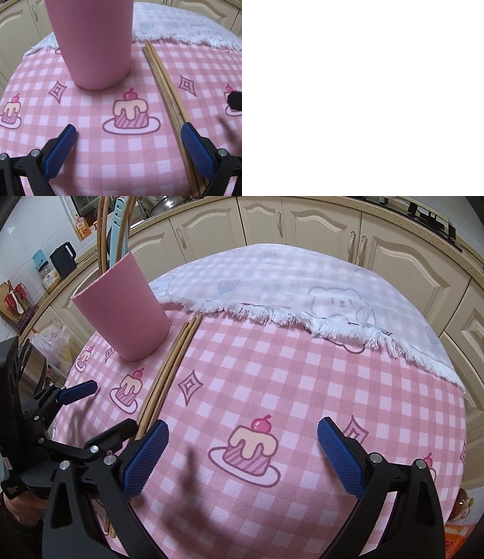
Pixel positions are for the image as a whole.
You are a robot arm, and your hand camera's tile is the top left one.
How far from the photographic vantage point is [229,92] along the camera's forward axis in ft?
0.454

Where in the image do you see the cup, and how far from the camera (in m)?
[93, 35], 0.089 m

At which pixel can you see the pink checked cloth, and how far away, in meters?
(93, 162), 0.105 meters

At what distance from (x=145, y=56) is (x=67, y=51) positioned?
109 mm

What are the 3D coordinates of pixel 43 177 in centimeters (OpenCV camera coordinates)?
(-4.2, 4.3, 5.2)

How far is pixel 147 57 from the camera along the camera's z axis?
0.173m

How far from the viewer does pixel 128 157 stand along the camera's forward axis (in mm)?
108

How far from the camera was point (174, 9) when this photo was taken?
278 millimetres

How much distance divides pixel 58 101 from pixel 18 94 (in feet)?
0.244

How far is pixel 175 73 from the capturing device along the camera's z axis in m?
0.158

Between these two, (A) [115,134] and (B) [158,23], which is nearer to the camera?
(A) [115,134]

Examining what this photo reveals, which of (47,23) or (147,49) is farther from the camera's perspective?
(47,23)

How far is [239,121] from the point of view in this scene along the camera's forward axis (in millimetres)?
115

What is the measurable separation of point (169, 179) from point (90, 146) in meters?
0.077

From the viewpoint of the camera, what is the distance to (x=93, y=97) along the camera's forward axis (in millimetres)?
142

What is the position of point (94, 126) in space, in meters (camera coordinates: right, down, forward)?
(-0.026, 0.028, 0.124)

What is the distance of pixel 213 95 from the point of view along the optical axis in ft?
0.453

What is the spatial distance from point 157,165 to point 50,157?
8.5 centimetres
